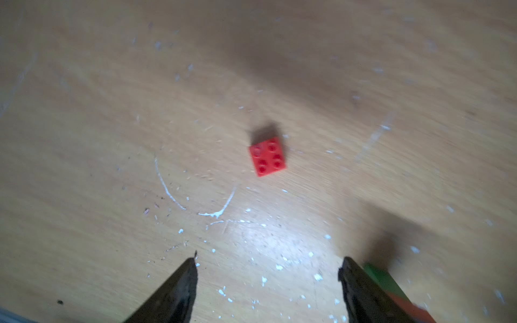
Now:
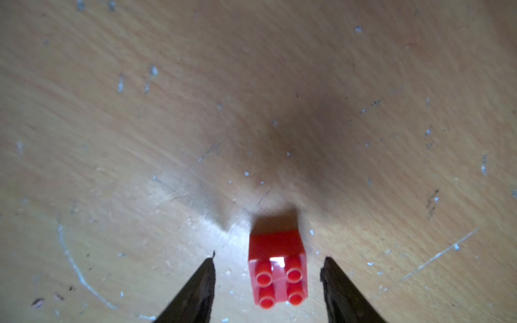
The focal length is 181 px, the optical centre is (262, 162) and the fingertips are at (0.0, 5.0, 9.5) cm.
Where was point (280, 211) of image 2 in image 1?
[263, 126]
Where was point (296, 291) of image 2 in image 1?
[275, 159]
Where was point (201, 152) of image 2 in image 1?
[217, 101]
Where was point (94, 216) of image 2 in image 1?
[170, 149]
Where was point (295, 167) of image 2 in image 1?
[265, 98]
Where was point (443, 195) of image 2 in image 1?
[360, 94]
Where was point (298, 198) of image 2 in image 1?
[271, 115]
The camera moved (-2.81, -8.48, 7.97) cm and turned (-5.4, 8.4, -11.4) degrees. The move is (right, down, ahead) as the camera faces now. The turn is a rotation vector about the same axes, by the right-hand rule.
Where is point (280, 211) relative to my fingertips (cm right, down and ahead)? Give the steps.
Match in image 1: (263, 126)
Lens distortion: small
Corrected for the turn = (263, 126) rotated by (5.4, -8.4, 11.4) degrees = (245, 106)
Parallax in y = 106 - 211 = -105 px
Pixels from centre = 106 - 162 = -56 px
Depth = (focal length * move down - pixels from centre * move ahead) / parallax = (181 * (-8.48) - (-56) * 7.97) / (-105) = (-1534.88 - (-446.32)) / (-105) = -1088.56 / (-105) = 10.4 cm
Right of the camera: about 1.1 cm
Down from the camera: about 2.6 cm
From the fingertips = (right, down, depth) - fingertips = (1.1, 2.6, 10.4) - (0.0, 5.0, 9.5) = (1.1, -2.4, 0.9) cm
Between the fingers? no
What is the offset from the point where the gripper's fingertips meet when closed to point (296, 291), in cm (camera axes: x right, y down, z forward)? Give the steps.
Match in image 1: (275, 159)
Lens distortion: small
Corrected for the turn = (275, 159) rotated by (5.4, -8.4, 11.4) degrees = (251, 142)
Parallax in y = 142 - 291 = -149 px
Pixels from centre = 142 - 162 = -20 px
Depth = (focal length * move down - pixels from centre * move ahead) / parallax = (181 * (-8.48) - (-20) * 7.97) / (-149) = (-1534.88 - (-159.4)) / (-149) = -1375.48 / (-149) = 9.2 cm
Right of the camera: about 1.7 cm
Down from the camera: about 6.1 cm
From the fingertips = (right, down, depth) - fingertips = (1.7, 6.1, 9.2) - (0.0, 5.0, 9.5) = (1.7, 1.1, -0.3) cm
Between the fingers? yes
